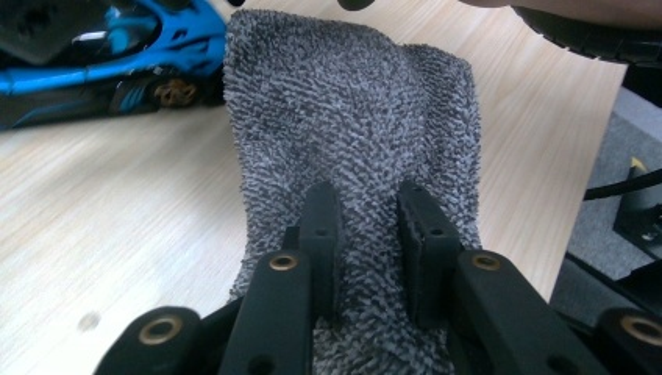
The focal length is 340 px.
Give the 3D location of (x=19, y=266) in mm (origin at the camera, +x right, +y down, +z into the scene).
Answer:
(-115, 29, 124)

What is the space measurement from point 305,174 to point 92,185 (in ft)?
0.326

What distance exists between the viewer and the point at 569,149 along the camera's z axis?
210mm

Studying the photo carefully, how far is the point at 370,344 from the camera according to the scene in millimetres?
80

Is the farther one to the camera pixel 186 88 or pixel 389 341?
pixel 186 88

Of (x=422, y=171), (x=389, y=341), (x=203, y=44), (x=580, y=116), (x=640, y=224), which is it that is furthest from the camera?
(x=640, y=224)

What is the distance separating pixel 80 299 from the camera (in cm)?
12.4

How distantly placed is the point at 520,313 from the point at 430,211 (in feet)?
0.106

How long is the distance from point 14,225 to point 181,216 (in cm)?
6.0

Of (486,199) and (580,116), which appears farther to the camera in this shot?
(580,116)

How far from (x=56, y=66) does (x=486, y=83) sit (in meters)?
0.227

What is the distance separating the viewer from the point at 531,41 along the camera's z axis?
0.249 meters

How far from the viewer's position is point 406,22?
0.227 metres

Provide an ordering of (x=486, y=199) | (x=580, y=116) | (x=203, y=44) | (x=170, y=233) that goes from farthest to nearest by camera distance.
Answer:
(x=580, y=116) → (x=486, y=199) → (x=203, y=44) → (x=170, y=233)

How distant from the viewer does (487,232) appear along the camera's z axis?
0.173 m

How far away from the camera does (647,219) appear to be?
1.114 metres

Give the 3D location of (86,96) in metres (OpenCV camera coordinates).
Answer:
(-0.102, -0.038, 0.140)

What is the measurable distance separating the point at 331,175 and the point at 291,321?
54 mm

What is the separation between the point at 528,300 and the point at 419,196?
3.9 cm

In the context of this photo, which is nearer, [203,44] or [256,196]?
[256,196]

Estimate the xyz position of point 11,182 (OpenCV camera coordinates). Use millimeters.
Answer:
(-128, -2, 135)

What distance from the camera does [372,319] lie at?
0.081 m

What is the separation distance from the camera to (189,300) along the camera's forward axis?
13.1 centimetres
